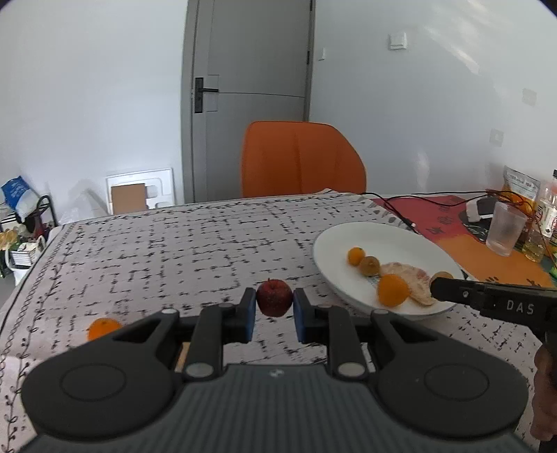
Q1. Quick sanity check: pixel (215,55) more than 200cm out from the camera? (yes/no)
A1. No

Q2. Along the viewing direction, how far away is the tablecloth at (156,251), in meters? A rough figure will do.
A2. 0.35m

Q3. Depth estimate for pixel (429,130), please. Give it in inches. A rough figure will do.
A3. 34in

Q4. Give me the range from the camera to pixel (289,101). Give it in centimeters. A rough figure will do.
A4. 166cm

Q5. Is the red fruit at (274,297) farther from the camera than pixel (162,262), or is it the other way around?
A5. Pixel (162,262)

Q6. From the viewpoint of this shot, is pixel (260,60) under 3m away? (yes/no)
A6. Yes

